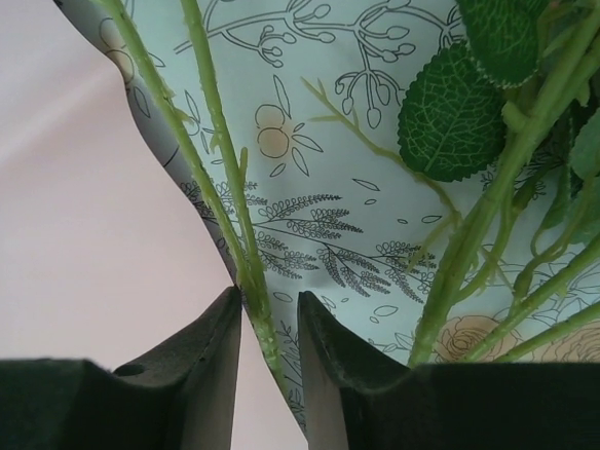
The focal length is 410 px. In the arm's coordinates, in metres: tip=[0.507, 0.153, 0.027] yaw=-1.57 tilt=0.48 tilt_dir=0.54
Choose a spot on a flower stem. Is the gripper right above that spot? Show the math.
Flower stem: at (577, 323)
Going straight down, the gripper lands at: (275, 283)
Offset right in the image: about 0.105 m
Offset up in the image: about 0.000 m
Image right, in the arm's axes = (cos(yaw), sin(yaw)) = (cos(-1.57), sin(-1.57)) = (0.001, -1.000)
Image up, in the arm's axes = (-sin(yaw), cos(yaw)) = (1.000, 0.001)
Move = offset right * image right + offset up * image up = 0.105 * (0.001, -1.000) + 0.000 * (1.000, 0.001) = (0.000, -0.105) m
Goal = tip + move = (0.507, 0.153) + (0.000, -0.105) = (0.507, 0.048) m
Length of the move = sqrt(0.000^2 + (-0.105)^2) = 0.105 m
Lined up (within 0.02 m)? 0.105 >= 0.02, so no
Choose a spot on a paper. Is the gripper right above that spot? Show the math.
Paper: at (78, 254)
Going straight down, the gripper lands at: (275, 283)
Offset right in the image: about -0.087 m
Offset up in the image: about 0.002 m
Image right, in the arm's axes = (cos(yaw), sin(yaw)) = (cos(-1.57), sin(-1.57)) = (0.001, -1.000)
Image up, in the arm's axes = (-sin(yaw), cos(yaw)) = (1.000, 0.001)
Move = offset right * image right + offset up * image up = -0.087 * (0.001, -1.000) + 0.002 * (1.000, 0.001) = (0.002, 0.087) m
Goal = tip + move = (0.507, 0.153) + (0.002, 0.087) = (0.509, 0.240) m
Length of the move = sqrt(0.002^2 + 0.087^2) = 0.087 m
Lined up (within 0.02 m)? 0.087 >= 0.02, so no
